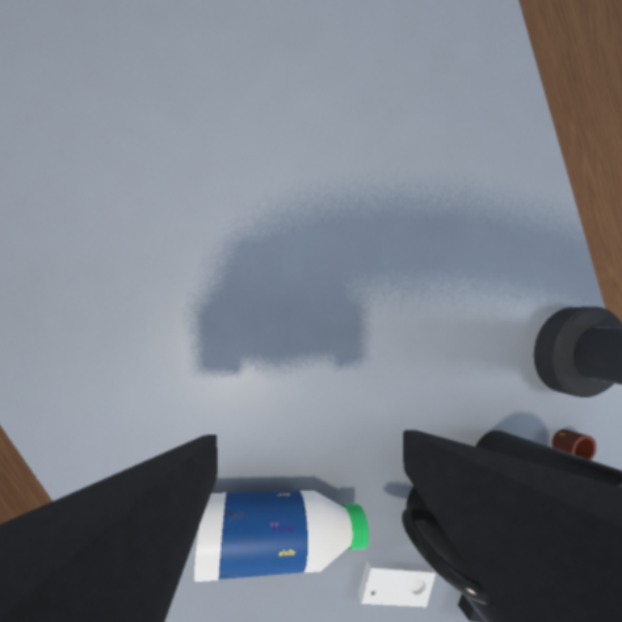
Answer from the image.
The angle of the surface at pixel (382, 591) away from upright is 89 deg.
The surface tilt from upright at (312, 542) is 68 deg.
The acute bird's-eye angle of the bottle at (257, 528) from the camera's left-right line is 5 deg.
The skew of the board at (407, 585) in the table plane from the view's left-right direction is 14 deg.
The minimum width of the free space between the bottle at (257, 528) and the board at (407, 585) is 0.052 meters.
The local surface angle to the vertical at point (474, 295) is 90 deg.
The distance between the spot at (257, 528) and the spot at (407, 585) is 0.183 meters.
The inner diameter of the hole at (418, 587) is 0.016 meters.
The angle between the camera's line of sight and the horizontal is 76 deg.
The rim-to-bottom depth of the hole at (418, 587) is 0.004 meters.
